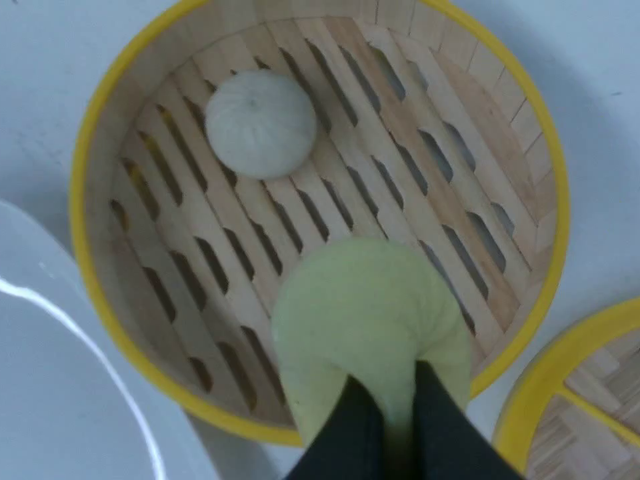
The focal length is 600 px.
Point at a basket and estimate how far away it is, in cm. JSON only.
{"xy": [434, 172], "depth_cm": 31.1}
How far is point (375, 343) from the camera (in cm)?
9.8
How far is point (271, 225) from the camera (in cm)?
30.4
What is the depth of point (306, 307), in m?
0.115
